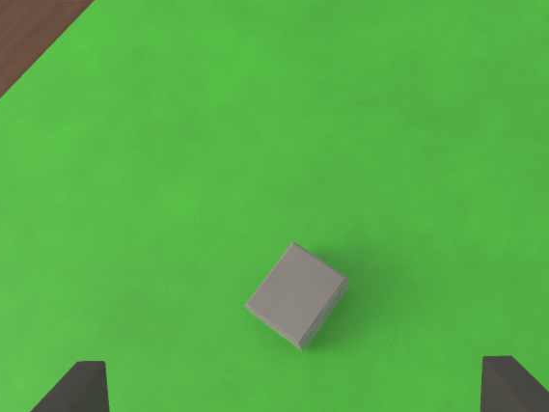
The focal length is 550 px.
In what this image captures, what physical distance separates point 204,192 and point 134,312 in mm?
54

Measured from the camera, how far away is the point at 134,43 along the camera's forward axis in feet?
0.85

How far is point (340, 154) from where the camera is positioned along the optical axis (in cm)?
22.5

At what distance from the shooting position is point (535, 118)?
0.22 m

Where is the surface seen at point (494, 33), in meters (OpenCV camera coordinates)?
(0.093, -0.073, 0.237)

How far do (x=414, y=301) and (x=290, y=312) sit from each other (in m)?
0.05

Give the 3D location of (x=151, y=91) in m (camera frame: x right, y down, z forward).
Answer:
(-0.055, -0.051, 0.249)

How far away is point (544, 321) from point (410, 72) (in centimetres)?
11.2

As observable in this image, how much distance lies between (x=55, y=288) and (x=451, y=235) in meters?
0.15

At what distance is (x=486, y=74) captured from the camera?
0.23 meters

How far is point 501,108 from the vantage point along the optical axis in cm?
22.3

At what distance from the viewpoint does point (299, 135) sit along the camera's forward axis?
0.23 metres

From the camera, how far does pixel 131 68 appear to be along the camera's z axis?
0.837 feet

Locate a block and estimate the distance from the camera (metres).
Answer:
(298,295), 0.189 metres

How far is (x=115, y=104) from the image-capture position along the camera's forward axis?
0.25m
